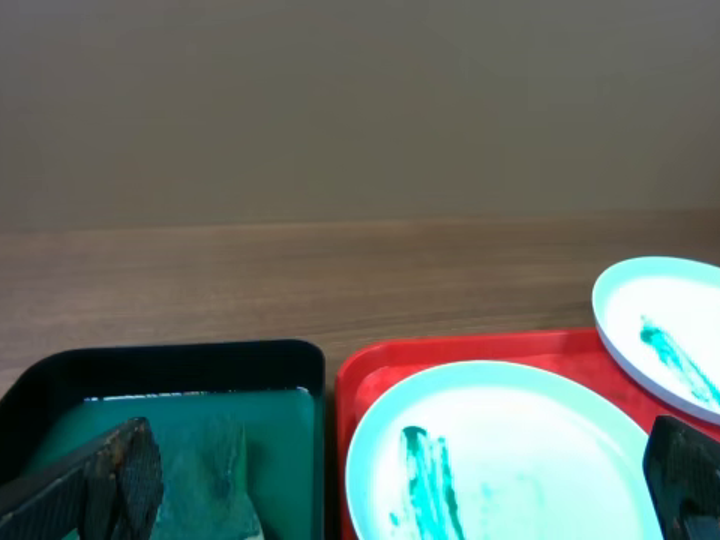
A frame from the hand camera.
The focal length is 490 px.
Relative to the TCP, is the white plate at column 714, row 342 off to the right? Yes
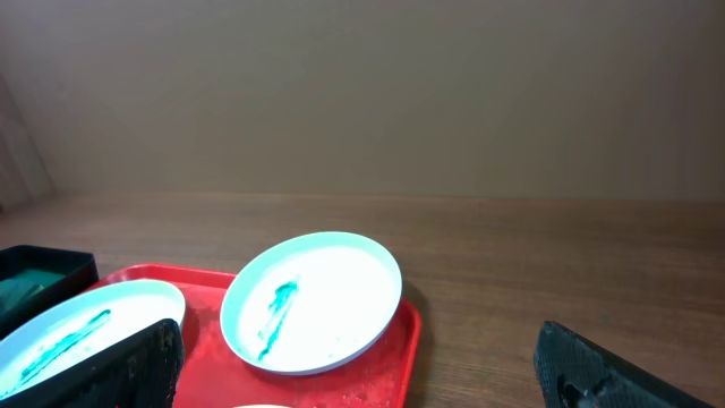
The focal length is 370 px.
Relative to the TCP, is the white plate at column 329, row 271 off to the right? No
